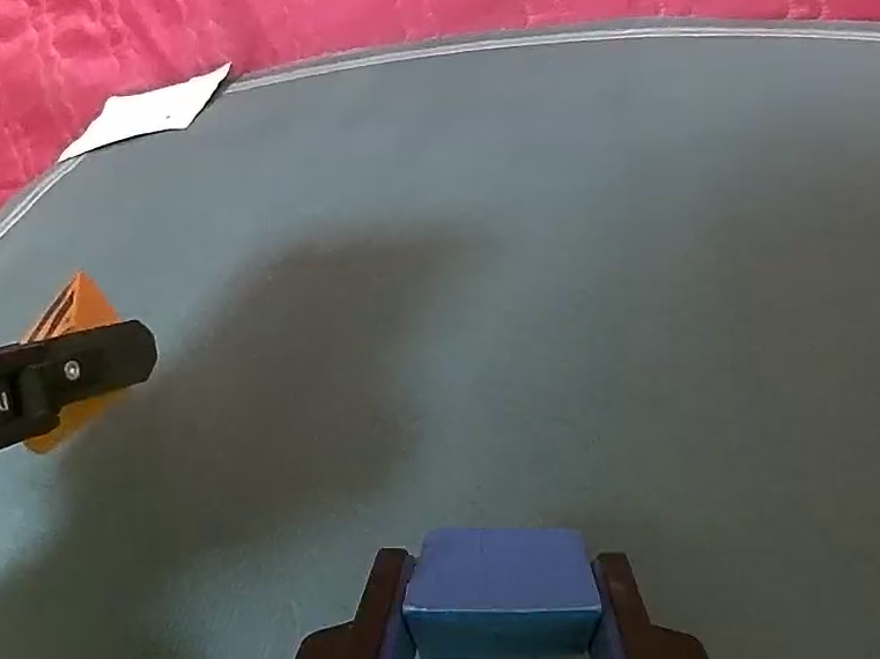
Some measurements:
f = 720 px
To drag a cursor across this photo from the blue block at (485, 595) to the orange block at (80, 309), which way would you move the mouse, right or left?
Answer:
left
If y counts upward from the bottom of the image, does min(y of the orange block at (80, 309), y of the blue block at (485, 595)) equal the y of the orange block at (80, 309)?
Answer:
no
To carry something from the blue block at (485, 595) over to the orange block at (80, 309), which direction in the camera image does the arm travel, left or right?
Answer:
left
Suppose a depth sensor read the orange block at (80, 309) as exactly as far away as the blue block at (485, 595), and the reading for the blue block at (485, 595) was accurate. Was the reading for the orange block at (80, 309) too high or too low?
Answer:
too low
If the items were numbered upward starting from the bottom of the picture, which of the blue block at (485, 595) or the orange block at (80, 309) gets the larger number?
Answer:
the orange block
